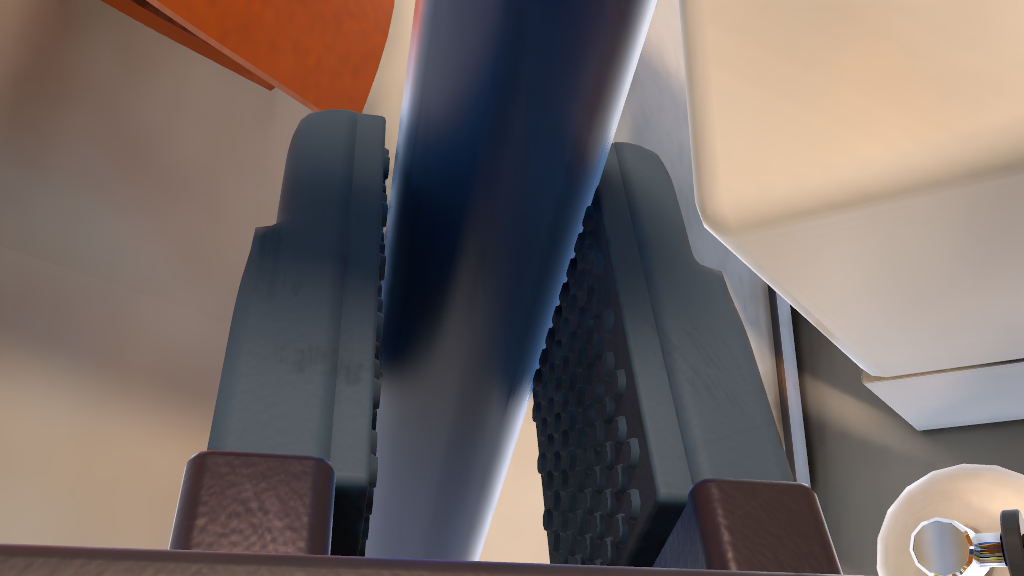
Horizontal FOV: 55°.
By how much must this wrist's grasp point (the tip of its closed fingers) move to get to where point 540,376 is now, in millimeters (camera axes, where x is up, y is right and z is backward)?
(-18, 10, -2)

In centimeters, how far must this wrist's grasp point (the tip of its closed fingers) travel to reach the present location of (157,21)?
17.7

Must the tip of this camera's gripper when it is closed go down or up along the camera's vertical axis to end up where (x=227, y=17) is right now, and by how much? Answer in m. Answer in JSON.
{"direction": "up", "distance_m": 0.060}

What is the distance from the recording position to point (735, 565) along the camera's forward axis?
0.255ft

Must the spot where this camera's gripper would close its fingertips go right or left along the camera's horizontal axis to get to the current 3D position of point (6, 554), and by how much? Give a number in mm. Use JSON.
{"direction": "left", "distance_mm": 26}

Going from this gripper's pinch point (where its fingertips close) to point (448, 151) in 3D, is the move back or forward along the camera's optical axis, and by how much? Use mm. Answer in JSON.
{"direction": "back", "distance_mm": 29}

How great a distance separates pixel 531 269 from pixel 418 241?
0.044 feet

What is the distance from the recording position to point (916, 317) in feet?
1.90

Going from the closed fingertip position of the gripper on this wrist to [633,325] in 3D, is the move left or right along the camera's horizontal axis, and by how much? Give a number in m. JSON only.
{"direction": "right", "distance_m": 0.018}

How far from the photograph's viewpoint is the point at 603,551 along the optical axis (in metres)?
0.10

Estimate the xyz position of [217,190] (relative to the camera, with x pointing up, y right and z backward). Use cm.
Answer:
(3.6, -10.8, -35.9)

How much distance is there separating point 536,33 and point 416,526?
0.276ft

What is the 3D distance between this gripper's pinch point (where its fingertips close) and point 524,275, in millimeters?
21

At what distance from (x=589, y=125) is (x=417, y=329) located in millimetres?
36

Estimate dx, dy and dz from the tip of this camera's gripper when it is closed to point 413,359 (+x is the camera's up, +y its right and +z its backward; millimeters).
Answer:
(-15, -6, 7)

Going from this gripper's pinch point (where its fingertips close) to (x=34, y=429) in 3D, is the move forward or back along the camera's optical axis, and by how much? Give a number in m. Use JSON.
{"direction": "forward", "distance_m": 0.150}

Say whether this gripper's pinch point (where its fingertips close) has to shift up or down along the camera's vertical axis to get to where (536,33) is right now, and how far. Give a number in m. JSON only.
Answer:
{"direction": "up", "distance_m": 0.017}

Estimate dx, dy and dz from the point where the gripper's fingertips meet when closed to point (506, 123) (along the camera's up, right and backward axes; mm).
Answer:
(10, 6, 35)

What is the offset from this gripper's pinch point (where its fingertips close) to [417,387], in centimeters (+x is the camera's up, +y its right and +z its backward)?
(-1.9, -0.6, 0.4)

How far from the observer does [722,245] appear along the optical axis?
86.6cm
